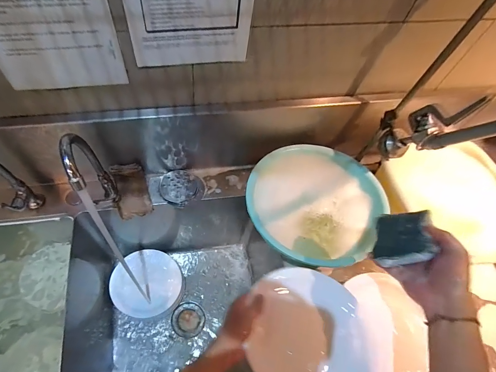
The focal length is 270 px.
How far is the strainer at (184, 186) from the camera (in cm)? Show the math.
Edges: (158, 188), (205, 188)
Physical size ~ 13.0 cm
Size in pixels = 205 - 158 = 47 px
Distance from the camera = focal length * physical size / size in pixels = 270 * 13.0 / 47 = 74.7 cm
